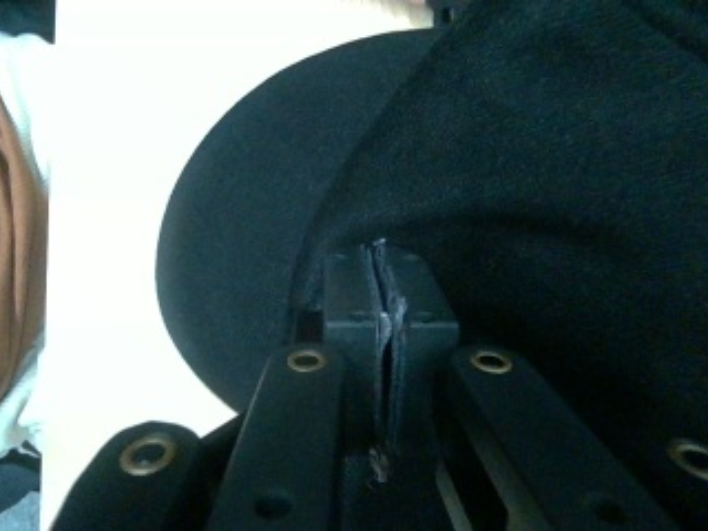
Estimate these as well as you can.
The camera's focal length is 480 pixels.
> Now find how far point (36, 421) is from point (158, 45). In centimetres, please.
approx. 30.7 centimetres
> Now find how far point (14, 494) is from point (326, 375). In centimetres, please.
approx. 52.4 centimetres
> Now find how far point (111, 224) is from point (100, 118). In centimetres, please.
approx. 7.1 centimetres
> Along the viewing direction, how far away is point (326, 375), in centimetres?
approx. 7.1 centimetres
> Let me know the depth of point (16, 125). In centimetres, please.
approx. 33.6 centimetres
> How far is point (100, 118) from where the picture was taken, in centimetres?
approx. 30.8 centimetres
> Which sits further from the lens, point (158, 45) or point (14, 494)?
point (14, 494)
